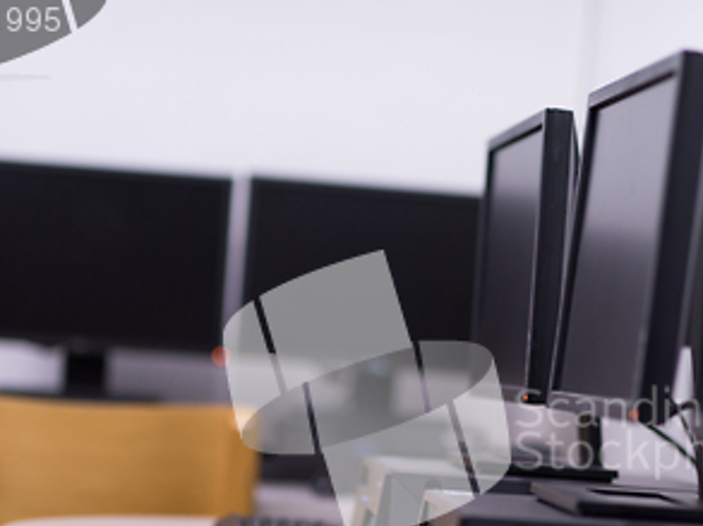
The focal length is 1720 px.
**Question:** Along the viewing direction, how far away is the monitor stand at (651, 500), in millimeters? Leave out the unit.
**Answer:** 1659

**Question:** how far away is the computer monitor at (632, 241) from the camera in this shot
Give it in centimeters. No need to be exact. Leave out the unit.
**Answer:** 165

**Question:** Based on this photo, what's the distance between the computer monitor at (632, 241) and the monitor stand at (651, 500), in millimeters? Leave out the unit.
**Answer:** 250

